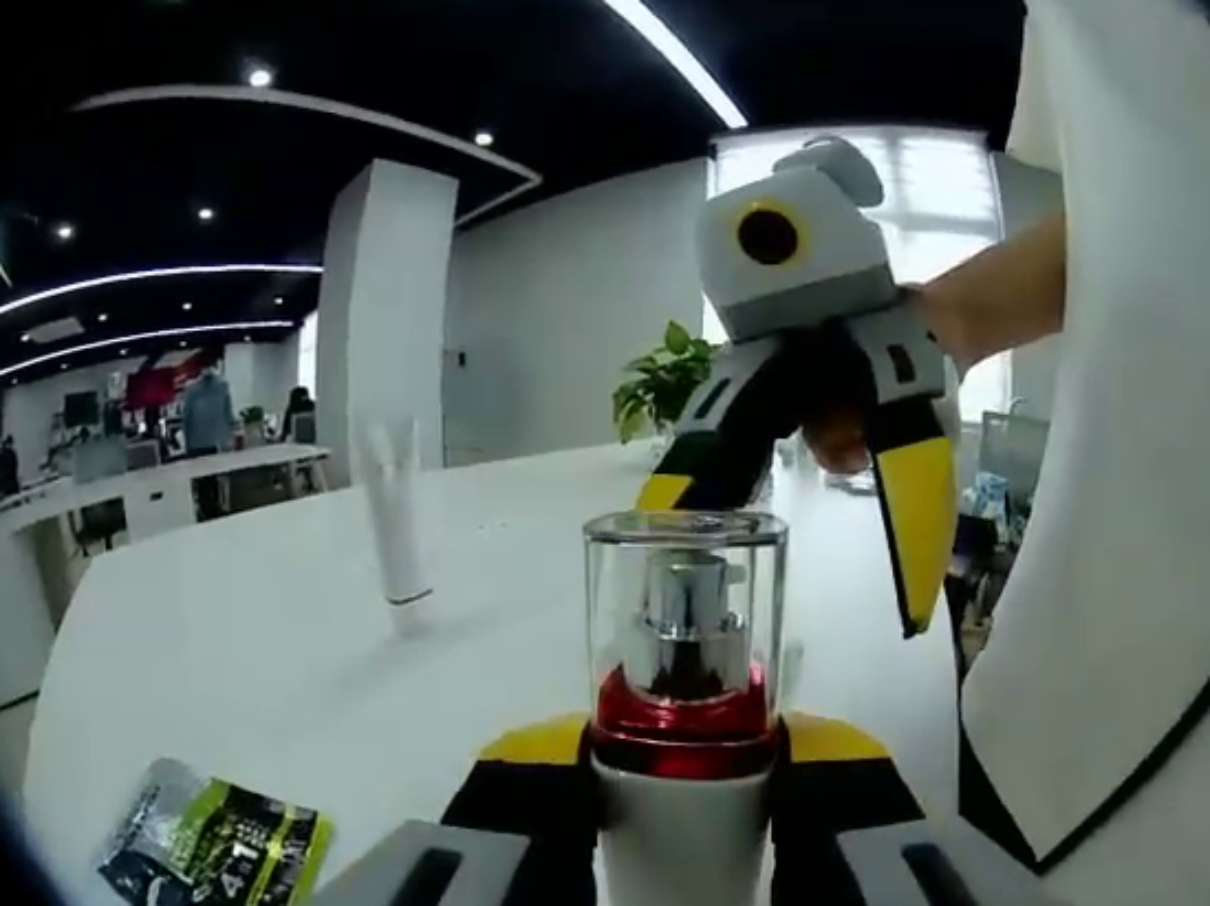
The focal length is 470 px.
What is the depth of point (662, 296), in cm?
262.8
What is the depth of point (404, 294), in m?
2.266
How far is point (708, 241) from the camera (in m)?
0.165
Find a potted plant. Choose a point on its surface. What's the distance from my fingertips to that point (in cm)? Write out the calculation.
Where the fingertips would meet: at (663, 682), depth ≈ 12.4 cm
Potted plant: at (668, 373), depth ≈ 106.6 cm
Ahead = object depth - fingertip depth = 106.6 - 12.4 = 94.2 cm
Right of the fingertips ≈ -0.6 cm
Down from the fingertips ≈ -35.2 cm
Straight-line distance = √(ahead² + right² + down²) = √(94.2² + (-0.6)² + (-35.2)²) = 100.6 cm
